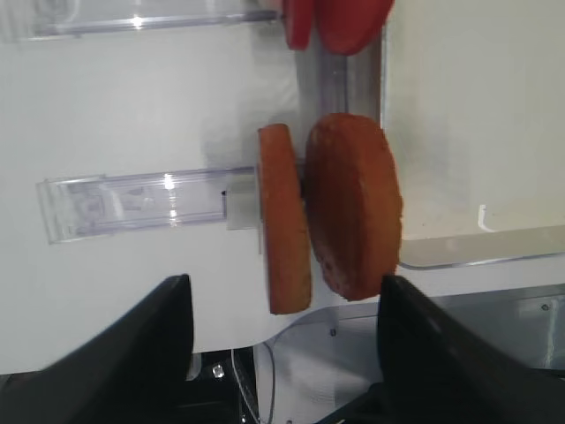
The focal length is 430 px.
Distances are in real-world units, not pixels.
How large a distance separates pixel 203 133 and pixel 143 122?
35 millimetres

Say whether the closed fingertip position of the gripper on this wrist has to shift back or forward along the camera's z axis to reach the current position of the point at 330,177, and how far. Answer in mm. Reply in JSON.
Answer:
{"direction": "forward", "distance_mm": 90}

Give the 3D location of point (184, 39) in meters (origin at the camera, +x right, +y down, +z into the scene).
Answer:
(-0.056, -0.085, 0.243)

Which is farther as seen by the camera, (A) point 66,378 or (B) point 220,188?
(B) point 220,188

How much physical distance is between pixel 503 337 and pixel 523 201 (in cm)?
36.3

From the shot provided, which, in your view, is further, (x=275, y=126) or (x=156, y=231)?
(x=156, y=231)

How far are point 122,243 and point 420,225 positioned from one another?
191mm

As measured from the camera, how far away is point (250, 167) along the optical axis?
26.5cm

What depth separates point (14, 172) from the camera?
0.254 m

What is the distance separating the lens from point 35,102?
0.245m

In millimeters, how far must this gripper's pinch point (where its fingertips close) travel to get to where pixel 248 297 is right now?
174

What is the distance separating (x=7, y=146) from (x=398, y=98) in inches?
9.03

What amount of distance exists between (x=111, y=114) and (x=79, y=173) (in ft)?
0.134

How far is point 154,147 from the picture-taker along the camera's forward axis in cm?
25.7

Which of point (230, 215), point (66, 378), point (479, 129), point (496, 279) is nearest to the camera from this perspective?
point (66, 378)

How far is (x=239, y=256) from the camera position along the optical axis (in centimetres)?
28.0

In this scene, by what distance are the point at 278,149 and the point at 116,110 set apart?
117 mm

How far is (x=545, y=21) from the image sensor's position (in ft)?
0.829

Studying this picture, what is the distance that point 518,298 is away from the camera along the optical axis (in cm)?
55.5

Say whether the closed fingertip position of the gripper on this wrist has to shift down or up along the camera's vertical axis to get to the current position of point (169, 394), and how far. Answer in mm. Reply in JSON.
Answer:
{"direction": "down", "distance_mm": 18}

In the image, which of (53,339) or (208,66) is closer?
(208,66)

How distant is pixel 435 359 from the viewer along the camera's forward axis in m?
0.081

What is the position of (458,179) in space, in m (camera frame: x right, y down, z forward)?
(0.112, -0.008, 0.278)

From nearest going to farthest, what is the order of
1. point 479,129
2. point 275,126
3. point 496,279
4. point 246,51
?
1. point 275,126
2. point 246,51
3. point 479,129
4. point 496,279

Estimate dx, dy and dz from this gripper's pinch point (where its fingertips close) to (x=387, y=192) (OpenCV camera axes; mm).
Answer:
(42, -28, 56)

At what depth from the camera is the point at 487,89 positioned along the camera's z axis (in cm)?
26.3

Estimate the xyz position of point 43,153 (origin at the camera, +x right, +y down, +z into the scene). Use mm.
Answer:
(-139, -23, 252)
